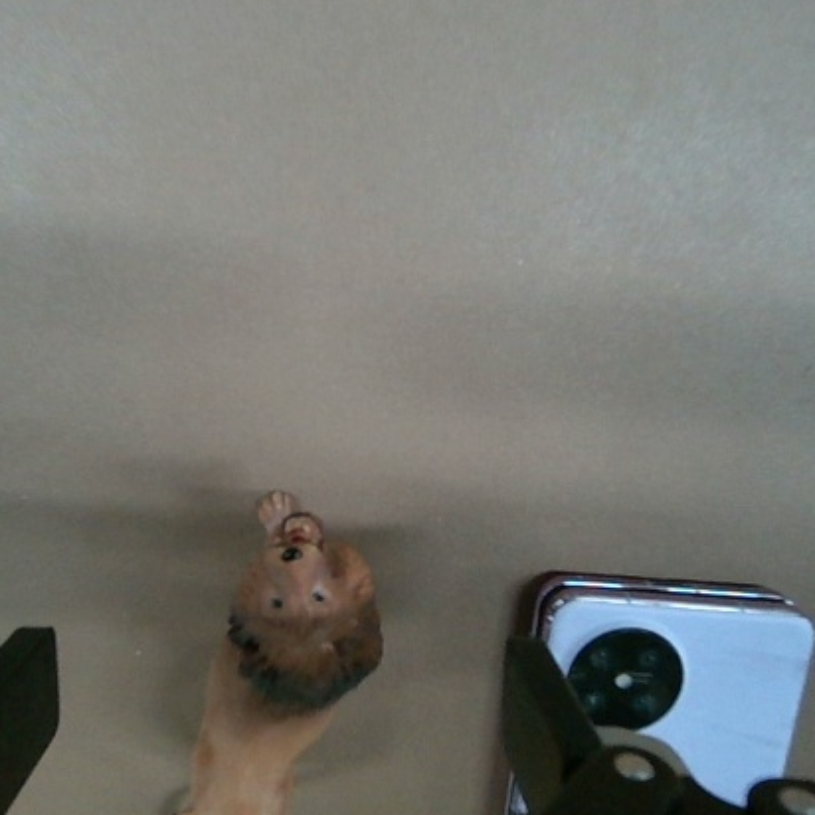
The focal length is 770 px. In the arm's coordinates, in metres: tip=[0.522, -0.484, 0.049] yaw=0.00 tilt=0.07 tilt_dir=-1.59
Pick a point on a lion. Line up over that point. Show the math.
Lion: at (277, 691)
Where the gripper would land: (282, 684)
Error right in the image ≈ -0.001 m
Error up in the image ≈ -0.001 m
Image right, in the arm's axes = (cos(yaw), sin(yaw)) = (cos(0.00), sin(0.00)) = (1.000, 0.000)
Image up, in the arm's axes = (-sin(yaw), cos(yaw)) = (0.000, 1.000)
Move = error right × image right + error up × image up = -0.001 × (1.000, 0.000) + (-0.001) × (0.000, 1.000) = (-0.001, -0.001) m
Goal = tip + move = (0.522, -0.484) + (-0.001, -0.001) = (0.521, -0.485) m
Distance to move = √((-0.001)² + (-0.001)²) = 0.001 m
Lined up before moving (within 0.02 m)? 0.001 < 0.02, so yes
